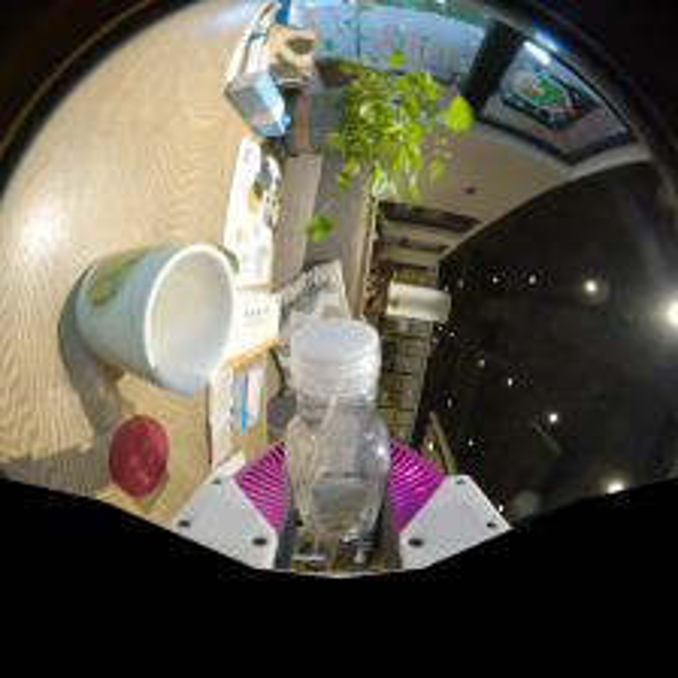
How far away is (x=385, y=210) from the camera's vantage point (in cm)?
371.9

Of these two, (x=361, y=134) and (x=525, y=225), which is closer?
(x=361, y=134)

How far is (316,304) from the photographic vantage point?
1.136m

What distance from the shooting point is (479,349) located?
4.007m

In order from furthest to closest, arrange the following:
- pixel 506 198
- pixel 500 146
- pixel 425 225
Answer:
pixel 425 225 → pixel 506 198 → pixel 500 146

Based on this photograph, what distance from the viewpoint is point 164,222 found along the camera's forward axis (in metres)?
0.181

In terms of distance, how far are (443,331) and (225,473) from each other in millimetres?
5614

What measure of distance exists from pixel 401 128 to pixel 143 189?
0.323 metres

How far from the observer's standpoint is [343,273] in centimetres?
134.2

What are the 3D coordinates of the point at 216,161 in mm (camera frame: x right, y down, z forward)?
(-138, -197, 222)

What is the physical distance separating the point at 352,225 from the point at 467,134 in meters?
1.187

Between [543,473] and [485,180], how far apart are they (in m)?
3.064

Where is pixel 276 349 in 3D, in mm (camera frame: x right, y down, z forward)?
(-261, 47, 1085)

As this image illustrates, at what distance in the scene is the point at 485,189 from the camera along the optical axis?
6.894 ft

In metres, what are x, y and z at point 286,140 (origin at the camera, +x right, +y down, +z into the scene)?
(-0.084, -0.309, 0.321)

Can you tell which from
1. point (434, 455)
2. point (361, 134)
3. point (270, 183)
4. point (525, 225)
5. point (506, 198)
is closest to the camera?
point (361, 134)

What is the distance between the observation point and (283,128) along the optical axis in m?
0.265

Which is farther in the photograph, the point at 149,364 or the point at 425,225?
the point at 425,225

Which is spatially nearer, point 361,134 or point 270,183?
point 361,134

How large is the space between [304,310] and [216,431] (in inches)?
32.13

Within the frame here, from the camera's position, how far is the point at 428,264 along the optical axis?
5744 millimetres

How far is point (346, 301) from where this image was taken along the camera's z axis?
1.344m

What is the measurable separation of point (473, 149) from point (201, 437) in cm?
229.4
